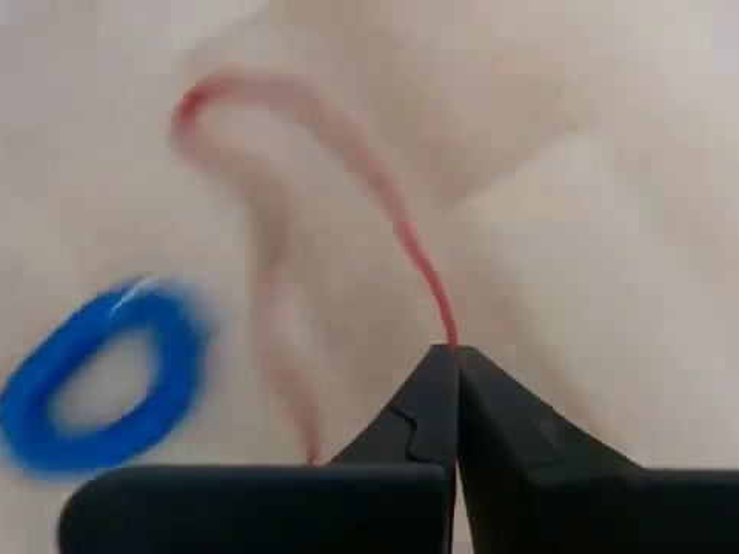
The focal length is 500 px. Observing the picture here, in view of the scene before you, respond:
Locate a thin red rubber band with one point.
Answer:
[385, 200]

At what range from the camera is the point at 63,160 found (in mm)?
148

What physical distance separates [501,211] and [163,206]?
94mm

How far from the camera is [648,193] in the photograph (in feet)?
0.431

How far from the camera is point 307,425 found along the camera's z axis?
0.452 feet

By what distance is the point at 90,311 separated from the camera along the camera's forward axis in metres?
0.143

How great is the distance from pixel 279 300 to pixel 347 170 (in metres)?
0.041

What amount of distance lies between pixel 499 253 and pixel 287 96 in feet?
0.243

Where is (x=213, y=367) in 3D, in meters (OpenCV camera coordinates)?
(-0.042, 0.025, 0.141)

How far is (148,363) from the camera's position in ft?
0.460

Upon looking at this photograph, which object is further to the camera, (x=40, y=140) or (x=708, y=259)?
(x=40, y=140)

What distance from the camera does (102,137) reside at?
0.483ft

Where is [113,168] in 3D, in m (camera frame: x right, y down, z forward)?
(-0.072, -0.031, 0.146)

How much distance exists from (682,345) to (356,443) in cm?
10.8

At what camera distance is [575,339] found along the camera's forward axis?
13.1cm

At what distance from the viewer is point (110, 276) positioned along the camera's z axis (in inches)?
5.70
